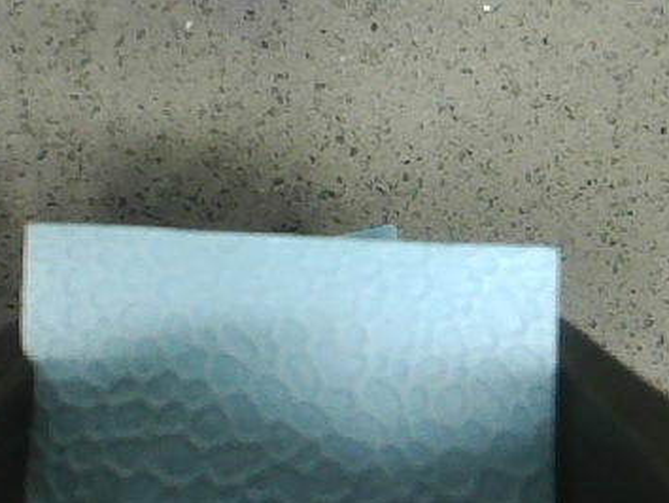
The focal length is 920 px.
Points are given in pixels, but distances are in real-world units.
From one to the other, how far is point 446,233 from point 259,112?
6.4cm

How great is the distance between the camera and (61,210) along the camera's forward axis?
0.238 meters

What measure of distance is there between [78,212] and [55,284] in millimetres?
141

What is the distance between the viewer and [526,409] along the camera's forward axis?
10.6cm

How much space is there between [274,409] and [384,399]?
0.012 meters

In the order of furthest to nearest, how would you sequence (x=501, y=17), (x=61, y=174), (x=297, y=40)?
(x=501, y=17)
(x=297, y=40)
(x=61, y=174)

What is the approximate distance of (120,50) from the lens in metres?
0.248

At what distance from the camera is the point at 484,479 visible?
0.106 meters

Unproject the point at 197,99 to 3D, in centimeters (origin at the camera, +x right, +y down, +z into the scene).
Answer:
(-3.8, -4.2, 25.2)

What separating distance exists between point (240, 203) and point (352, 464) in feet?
0.506

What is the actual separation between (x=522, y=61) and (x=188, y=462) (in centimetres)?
21.1

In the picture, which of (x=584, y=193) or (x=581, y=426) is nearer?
(x=581, y=426)

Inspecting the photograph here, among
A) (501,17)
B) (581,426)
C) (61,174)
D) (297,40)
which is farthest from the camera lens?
(501,17)

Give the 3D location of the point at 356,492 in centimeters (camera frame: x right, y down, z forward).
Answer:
(0.2, 2.6, 10.4)

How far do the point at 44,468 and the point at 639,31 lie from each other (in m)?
0.251

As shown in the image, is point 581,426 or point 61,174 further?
point 61,174

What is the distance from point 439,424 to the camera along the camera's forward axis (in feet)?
0.345

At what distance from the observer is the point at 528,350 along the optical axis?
10.6 centimetres

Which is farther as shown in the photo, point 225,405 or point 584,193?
point 584,193

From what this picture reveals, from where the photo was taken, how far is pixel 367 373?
10.5 cm

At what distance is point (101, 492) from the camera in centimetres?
10.3

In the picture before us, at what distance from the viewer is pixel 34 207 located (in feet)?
0.774

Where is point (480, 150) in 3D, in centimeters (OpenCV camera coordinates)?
(4.3, -3.0, 27.5)
